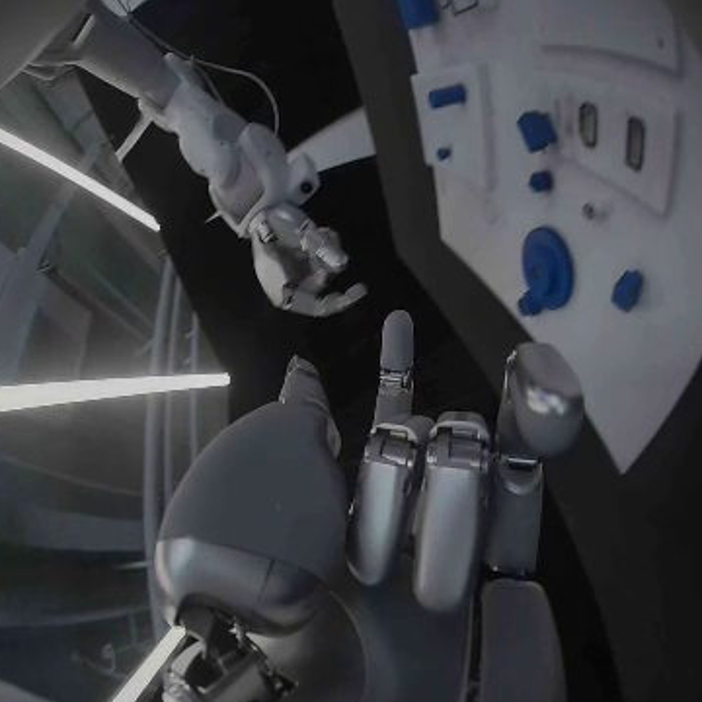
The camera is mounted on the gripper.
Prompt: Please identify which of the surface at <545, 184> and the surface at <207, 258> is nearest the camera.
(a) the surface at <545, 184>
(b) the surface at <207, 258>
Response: (a) the surface at <545, 184>

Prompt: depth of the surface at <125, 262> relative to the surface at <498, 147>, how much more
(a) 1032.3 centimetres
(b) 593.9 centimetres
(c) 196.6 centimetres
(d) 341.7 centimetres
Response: (c) 196.6 centimetres

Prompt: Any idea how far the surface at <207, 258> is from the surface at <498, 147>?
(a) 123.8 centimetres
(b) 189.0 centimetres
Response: (a) 123.8 centimetres

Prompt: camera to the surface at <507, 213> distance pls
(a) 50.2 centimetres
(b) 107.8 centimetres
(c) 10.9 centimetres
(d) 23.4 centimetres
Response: (d) 23.4 centimetres

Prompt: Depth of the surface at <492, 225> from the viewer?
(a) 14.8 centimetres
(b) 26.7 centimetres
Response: (b) 26.7 centimetres

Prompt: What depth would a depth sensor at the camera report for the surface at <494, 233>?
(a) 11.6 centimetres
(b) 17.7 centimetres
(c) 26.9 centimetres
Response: (c) 26.9 centimetres

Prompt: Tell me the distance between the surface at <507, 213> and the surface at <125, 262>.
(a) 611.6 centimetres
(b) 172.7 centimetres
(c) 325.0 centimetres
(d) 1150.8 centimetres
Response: (c) 325.0 centimetres

